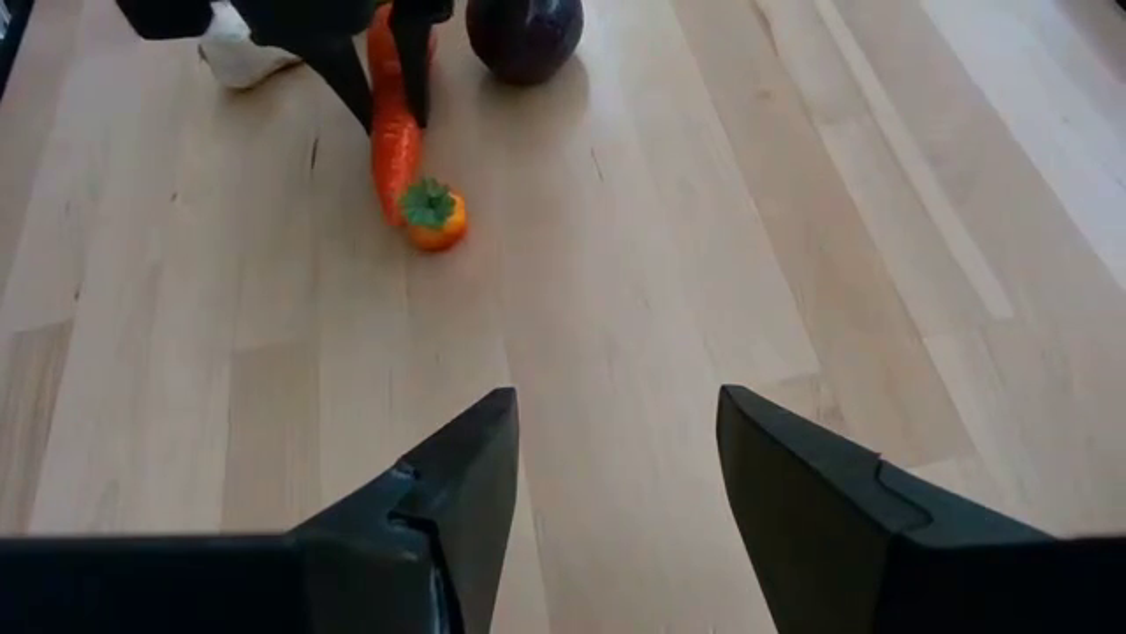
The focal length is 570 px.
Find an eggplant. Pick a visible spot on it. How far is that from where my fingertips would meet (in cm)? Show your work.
Where the fingertips would meet: at (614, 415), depth ≈ 10.9 cm
Eggplant: at (525, 32), depth ≈ 31.9 cm
Ahead = object depth - fingertip depth = 31.9 - 10.9 = 21.0 cm
Right of the fingertips ≈ -2.9 cm
Down from the fingertips ≈ -17.9 cm
Distance = √(ahead² + right² + down²) = √(21.0² + (-2.9)² + (-17.9)²) = 27.7 cm
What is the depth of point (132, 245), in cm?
33.5
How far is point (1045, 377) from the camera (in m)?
0.246
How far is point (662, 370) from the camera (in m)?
0.267
